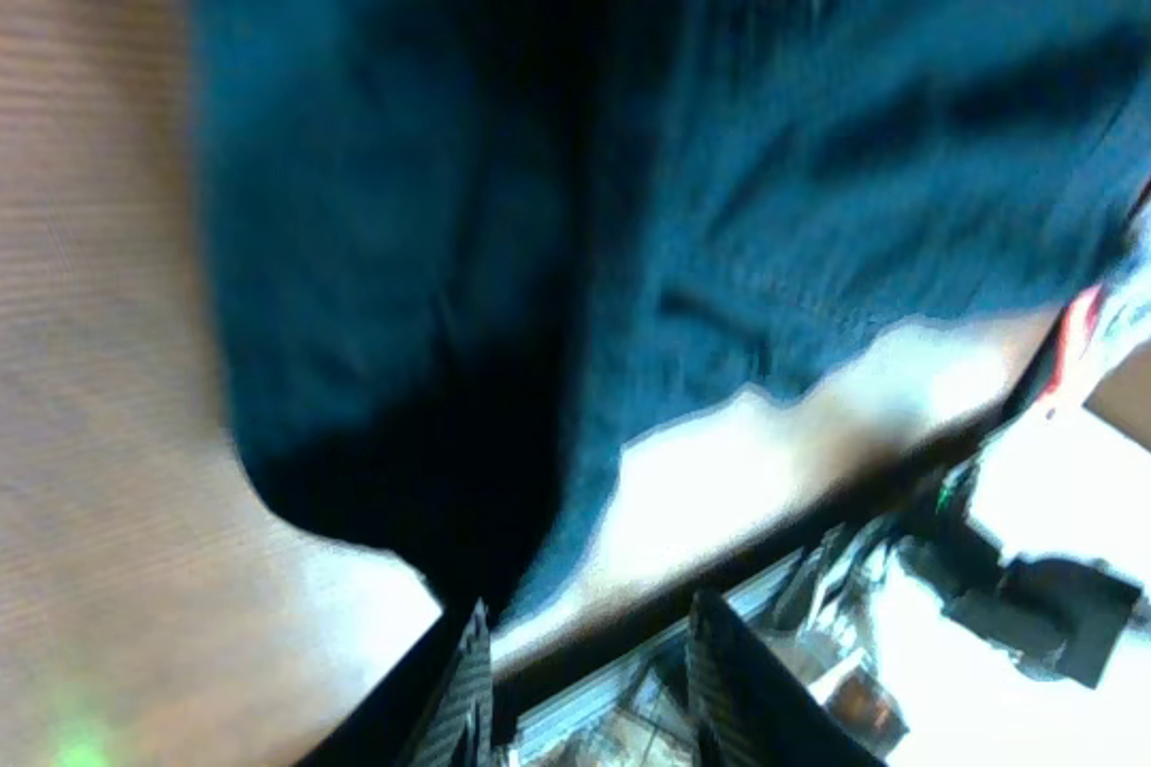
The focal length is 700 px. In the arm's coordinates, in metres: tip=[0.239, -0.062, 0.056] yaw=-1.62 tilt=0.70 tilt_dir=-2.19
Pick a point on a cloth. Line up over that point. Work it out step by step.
Cloth: at (576, 214)
Where the gripper would land: (376, 333)
Offset right in the image ~ 0.046 m
Offset up in the image ~ 0.011 m
Image right, in the arm's axes = (cos(yaw), sin(yaw)) = (cos(-1.62), sin(-1.62)) = (-0.049, -0.999)
Image up, in the arm's axes = (-sin(yaw), cos(yaw)) = (0.999, -0.049)
Move = offset right * image right + offset up * image up = 0.046 * (-0.049, -0.999) + 0.011 * (0.999, -0.049) = (0.009, -0.046) m
New position = tip + move = (0.239, -0.062) + (0.009, -0.046) = (0.248, -0.108) m
Distance to move = sqrt(0.009**2 + (-0.046)**2) = 0.047 m
Lined up to begin with (within 0.02 m)? 0.047 >= 0.02, so no
